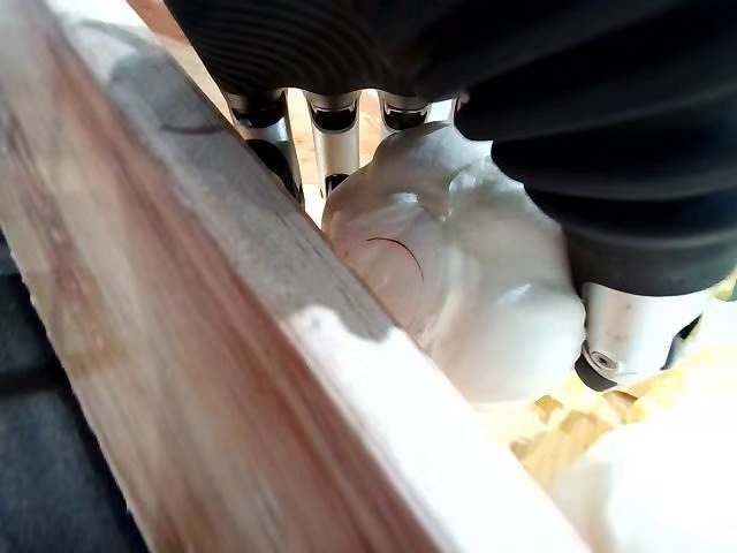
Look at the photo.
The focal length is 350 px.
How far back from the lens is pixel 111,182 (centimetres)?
The depth is 6.9 cm.
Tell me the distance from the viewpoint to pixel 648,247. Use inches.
Roughly 2.3 in.
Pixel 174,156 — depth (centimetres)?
Somewhere near 6.2 cm.
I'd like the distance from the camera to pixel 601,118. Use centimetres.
Looks like 4.4 cm.
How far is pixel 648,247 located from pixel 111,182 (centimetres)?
approx 10.1 cm
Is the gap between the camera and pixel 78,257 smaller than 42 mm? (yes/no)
No
